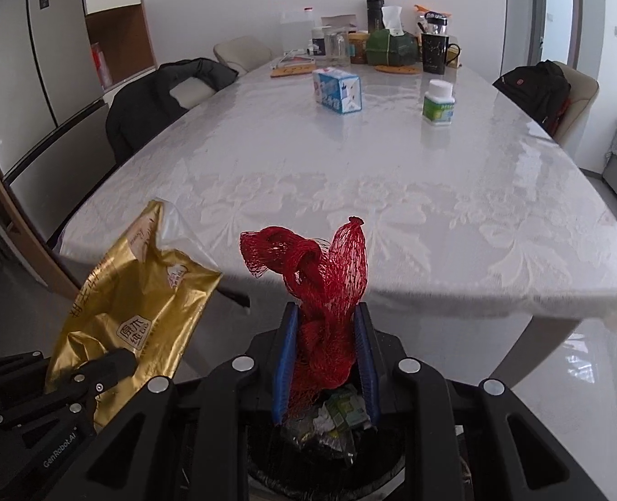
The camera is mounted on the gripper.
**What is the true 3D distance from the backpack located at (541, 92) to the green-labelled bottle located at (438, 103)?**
74.5 centimeters

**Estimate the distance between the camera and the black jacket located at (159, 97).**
51.8 centimeters

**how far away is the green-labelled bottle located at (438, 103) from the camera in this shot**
34.2 centimeters

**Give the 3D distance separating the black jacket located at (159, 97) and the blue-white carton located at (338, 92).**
43.2 centimeters

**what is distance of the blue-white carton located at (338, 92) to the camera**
39.9 centimeters

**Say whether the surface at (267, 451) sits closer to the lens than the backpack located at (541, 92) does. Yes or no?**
yes

